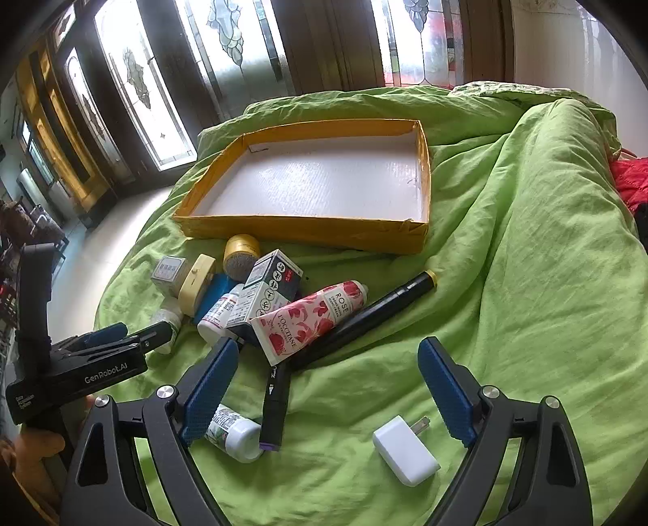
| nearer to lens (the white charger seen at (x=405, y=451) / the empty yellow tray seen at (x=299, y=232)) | the white charger |
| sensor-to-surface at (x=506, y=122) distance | 27 centimetres |
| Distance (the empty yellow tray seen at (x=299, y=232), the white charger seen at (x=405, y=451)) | 21 centimetres |
